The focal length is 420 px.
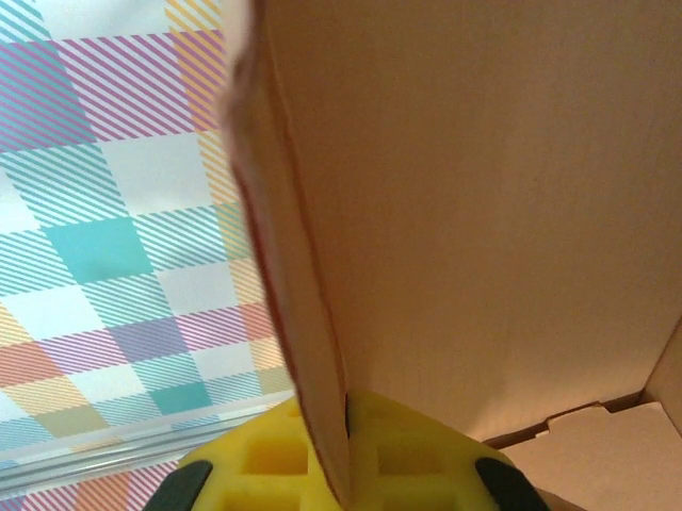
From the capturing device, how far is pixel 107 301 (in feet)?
1.716

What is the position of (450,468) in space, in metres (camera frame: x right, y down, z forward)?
(0.017, 0.031, 0.062)

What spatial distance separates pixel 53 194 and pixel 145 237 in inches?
3.79

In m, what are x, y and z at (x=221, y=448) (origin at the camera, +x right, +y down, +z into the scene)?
(-0.019, 0.031, 0.067)

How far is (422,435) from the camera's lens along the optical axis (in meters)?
0.071

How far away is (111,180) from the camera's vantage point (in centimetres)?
41.2

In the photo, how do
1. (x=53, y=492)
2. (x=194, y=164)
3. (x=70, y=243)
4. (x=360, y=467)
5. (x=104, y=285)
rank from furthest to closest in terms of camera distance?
1. (x=53, y=492)
2. (x=104, y=285)
3. (x=70, y=243)
4. (x=194, y=164)
5. (x=360, y=467)

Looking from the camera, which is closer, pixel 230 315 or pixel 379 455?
pixel 379 455

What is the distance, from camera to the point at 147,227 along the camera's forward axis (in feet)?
1.505

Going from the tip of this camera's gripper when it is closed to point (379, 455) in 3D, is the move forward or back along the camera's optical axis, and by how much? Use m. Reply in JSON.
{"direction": "back", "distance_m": 0.024}

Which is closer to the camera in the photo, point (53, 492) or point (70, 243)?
point (70, 243)

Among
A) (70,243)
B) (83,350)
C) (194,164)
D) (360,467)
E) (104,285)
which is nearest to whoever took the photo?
(360,467)

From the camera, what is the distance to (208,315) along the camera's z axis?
1.912ft

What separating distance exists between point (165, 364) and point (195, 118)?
1.336ft

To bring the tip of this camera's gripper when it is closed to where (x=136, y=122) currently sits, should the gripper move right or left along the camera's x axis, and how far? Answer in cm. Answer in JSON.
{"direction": "left", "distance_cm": 18.3}

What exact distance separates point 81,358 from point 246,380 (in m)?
0.255

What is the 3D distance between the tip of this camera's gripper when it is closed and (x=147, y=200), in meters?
0.408

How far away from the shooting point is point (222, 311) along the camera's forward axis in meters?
0.582

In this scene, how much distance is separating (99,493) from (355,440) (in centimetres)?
88.1

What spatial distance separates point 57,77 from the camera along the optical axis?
1.114 feet

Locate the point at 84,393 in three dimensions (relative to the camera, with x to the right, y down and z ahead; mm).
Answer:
(-389, 211, 642)

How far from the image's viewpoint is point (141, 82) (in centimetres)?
35.5

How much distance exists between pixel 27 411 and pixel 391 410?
2.527ft

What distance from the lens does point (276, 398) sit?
2.572ft

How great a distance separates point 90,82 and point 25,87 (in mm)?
50

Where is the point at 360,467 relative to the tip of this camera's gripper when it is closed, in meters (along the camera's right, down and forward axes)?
(0.002, -0.003, -0.030)

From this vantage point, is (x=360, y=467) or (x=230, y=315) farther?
(x=230, y=315)
